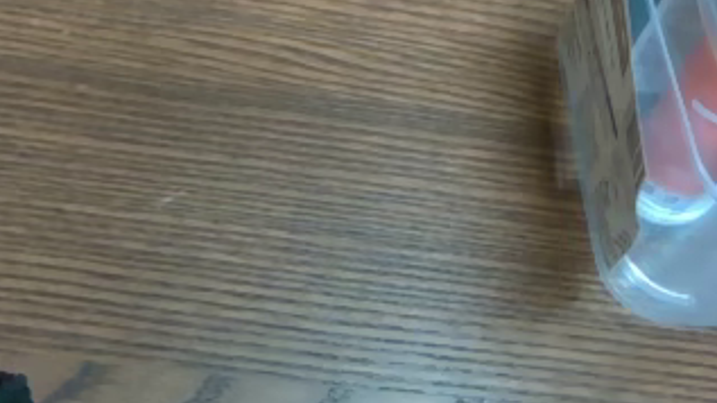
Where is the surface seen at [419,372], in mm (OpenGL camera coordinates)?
(16, -45, -197)

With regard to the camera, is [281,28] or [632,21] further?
[281,28]

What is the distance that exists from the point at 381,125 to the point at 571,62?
2.60 inches

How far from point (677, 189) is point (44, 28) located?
195 millimetres

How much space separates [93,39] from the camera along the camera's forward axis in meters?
0.236

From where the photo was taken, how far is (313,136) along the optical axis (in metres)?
0.228

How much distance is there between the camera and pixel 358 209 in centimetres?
21.8

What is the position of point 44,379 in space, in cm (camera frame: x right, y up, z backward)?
(-7.7, -4.4, -18.6)

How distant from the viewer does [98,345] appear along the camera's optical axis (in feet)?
0.627

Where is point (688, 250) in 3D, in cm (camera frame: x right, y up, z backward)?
(8.3, -1.2, -18.2)

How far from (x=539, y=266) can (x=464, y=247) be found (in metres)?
0.023

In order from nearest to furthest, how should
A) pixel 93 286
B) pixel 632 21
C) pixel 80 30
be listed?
pixel 632 21 → pixel 93 286 → pixel 80 30

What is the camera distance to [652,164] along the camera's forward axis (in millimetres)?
166

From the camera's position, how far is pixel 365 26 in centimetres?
25.1

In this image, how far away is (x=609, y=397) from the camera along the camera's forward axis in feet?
0.655

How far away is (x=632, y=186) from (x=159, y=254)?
0.126 meters

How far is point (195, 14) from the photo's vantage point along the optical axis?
0.806 feet

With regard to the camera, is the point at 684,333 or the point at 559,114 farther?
the point at 559,114

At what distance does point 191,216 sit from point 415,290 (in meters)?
0.067

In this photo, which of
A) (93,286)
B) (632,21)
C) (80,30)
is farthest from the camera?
(80,30)

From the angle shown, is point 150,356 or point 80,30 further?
point 80,30

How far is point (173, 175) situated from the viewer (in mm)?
216
